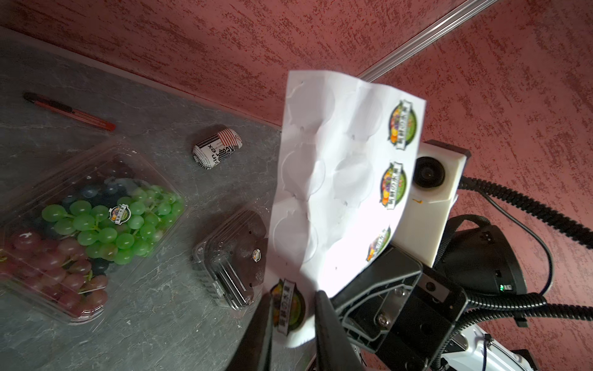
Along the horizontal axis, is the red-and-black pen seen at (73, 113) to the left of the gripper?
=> yes
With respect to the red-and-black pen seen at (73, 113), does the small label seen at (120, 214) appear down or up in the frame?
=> down
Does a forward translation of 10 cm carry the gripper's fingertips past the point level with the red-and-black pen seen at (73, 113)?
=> no
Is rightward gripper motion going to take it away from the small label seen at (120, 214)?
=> yes
